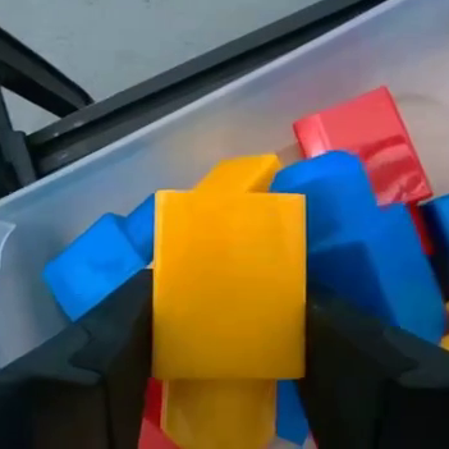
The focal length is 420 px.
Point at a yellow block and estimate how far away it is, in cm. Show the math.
Pixel: (219, 411)
Opposite edges: (163, 414), (274, 414)
Size in pixels = 274 - 163 = 111 px
True size ≈ 2.5 cm
Distance from the camera = focal length · true size / size in pixels = 420 · 2.5 / 111 = 9.5 cm
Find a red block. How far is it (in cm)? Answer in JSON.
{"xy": [358, 127], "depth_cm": 12.4}
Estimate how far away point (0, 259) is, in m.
0.149
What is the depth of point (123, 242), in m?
0.150
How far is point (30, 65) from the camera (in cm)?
22.9
